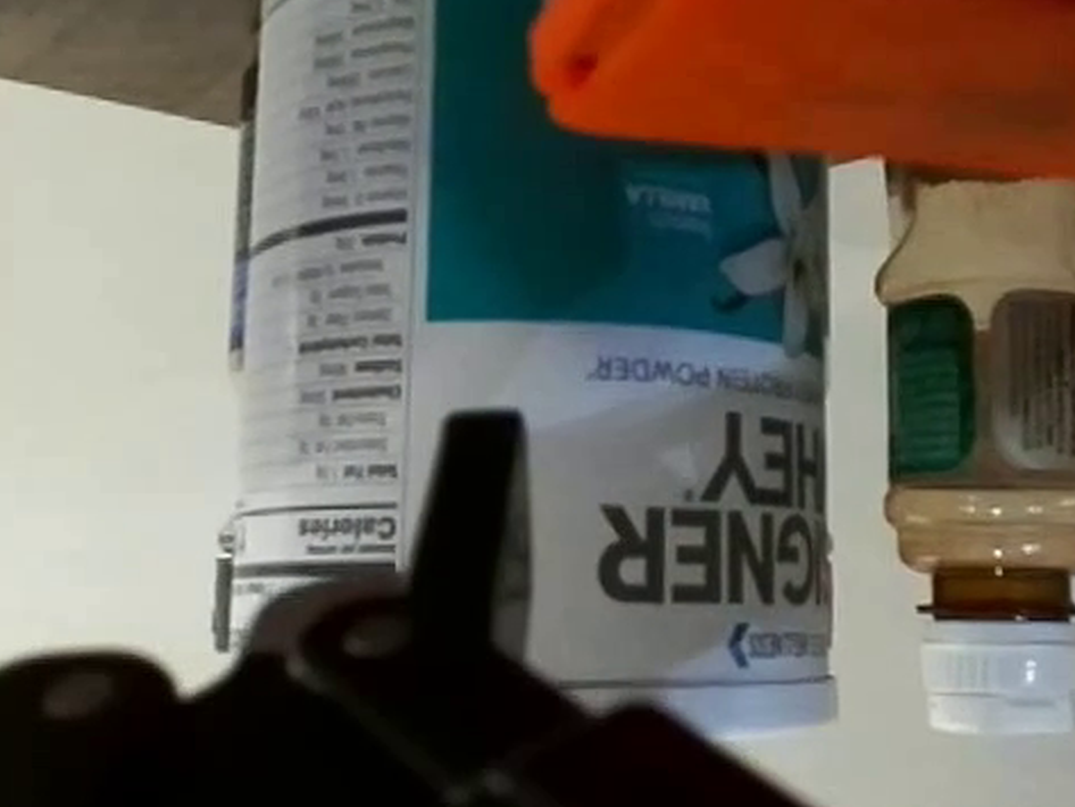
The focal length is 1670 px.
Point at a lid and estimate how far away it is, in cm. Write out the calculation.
Position in the image: (996, 662)
Endpoints: (1001, 621), (1001, 735)
Apparent span = 735 - 621 = 114 px
Actual span: about 2.0 cm
Distance from the camera = focal length * actual span / apparent span = 1670 * 2.0 / 114 = 29.3 cm
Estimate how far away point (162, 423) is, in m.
0.979
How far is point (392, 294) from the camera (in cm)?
24.8
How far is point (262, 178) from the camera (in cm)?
27.5
